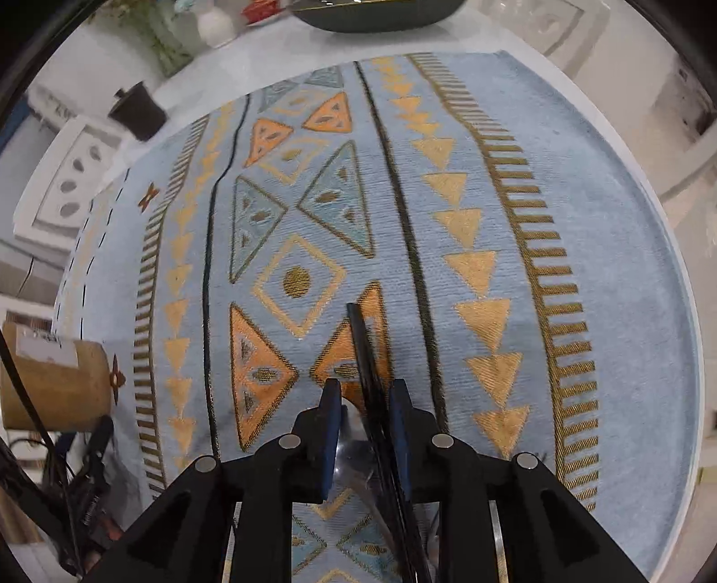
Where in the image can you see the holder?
(56, 377)

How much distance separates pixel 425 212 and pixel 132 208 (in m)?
0.326

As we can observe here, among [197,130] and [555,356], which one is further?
[197,130]

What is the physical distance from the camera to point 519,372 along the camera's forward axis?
4.47 inches

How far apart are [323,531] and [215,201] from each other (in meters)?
0.232

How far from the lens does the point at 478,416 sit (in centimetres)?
11.2

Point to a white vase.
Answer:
(214, 26)

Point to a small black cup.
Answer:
[137, 111]

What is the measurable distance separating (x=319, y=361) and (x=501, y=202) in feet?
0.444

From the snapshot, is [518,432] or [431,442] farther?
[518,432]

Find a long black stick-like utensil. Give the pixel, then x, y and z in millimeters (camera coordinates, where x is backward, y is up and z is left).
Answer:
(365, 351), at (-132, -29, -3)

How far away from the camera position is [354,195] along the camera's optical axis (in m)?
0.160

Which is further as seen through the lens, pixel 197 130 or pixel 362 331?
pixel 197 130

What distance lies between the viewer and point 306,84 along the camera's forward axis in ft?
0.778

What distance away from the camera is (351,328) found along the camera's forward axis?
0.137 m

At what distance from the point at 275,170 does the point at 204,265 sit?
0.271ft

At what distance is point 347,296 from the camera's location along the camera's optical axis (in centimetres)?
14.3

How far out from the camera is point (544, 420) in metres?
0.103

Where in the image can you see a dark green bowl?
[376, 16]

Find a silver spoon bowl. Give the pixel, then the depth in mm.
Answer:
(353, 449), 118 mm

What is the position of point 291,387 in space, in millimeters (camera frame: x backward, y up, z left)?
(-135, -49, 35)

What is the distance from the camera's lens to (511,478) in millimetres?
57

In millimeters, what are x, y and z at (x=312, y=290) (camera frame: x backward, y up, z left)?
(-149, 1, 25)
